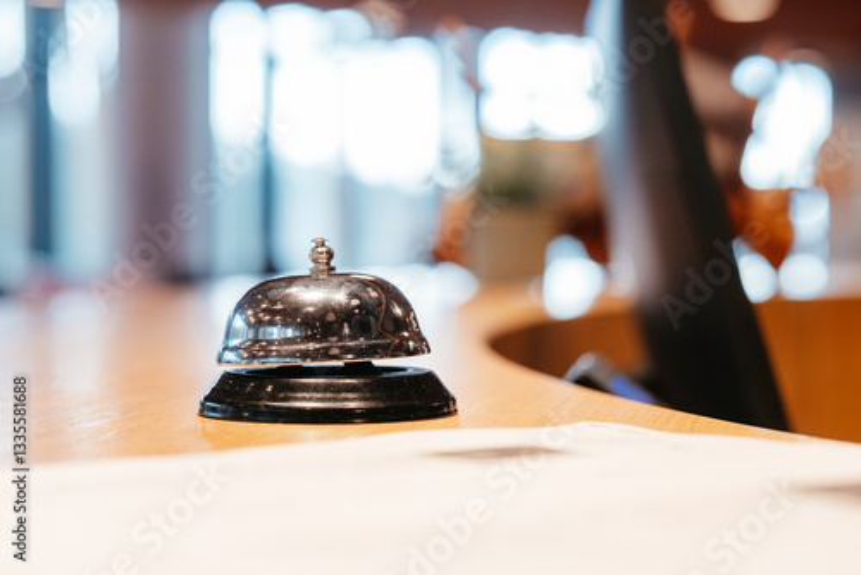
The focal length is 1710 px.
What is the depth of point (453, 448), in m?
0.50
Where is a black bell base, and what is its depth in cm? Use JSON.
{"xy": [329, 393], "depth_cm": 56.2}
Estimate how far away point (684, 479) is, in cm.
47.0
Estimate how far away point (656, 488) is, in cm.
46.6
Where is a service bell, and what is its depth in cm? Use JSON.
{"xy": [322, 352], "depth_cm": 56.4}
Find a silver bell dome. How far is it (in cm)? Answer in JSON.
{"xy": [321, 319], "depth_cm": 57.0}
